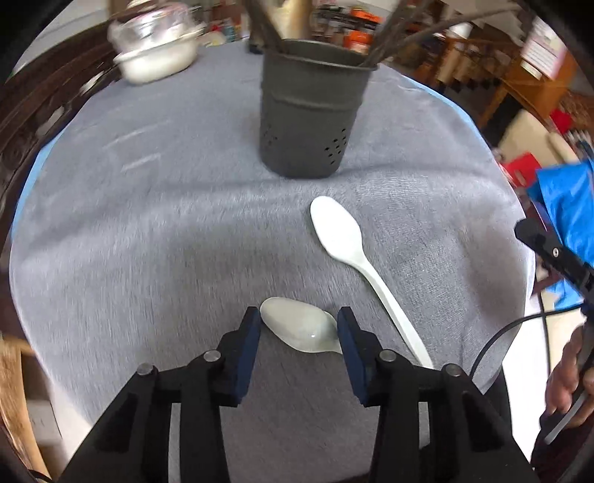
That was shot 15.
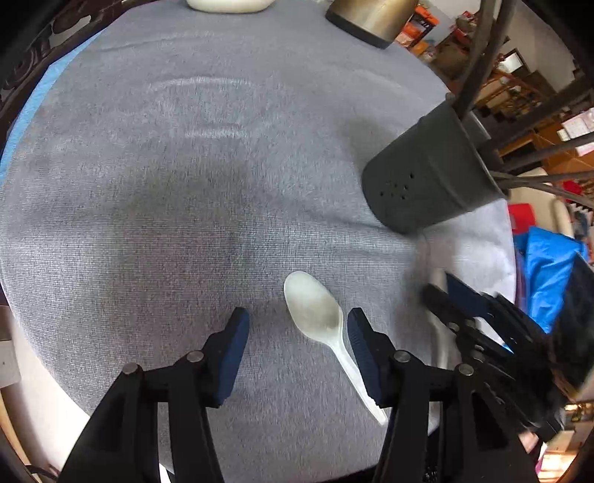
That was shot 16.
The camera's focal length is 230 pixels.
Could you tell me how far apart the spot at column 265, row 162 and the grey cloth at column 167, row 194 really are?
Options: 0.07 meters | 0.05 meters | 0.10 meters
0.07 meters
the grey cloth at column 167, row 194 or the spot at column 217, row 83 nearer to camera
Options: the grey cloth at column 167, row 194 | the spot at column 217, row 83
the grey cloth at column 167, row 194
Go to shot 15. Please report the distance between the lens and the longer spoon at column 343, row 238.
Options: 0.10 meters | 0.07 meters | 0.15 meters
0.15 meters
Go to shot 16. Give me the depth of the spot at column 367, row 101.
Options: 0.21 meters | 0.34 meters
0.21 meters
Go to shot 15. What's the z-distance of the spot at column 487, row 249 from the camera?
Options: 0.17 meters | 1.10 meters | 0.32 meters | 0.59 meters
0.17 meters
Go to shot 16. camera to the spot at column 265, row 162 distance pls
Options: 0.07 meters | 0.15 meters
0.15 meters
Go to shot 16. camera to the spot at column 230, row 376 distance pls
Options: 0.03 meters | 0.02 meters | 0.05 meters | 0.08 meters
0.08 meters
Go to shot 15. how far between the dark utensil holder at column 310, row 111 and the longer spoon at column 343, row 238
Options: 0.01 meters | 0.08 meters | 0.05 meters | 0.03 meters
0.08 meters
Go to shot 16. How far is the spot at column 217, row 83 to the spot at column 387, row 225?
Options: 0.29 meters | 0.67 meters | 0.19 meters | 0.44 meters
0.19 meters
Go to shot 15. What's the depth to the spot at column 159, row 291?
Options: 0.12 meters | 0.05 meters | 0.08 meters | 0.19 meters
0.12 meters
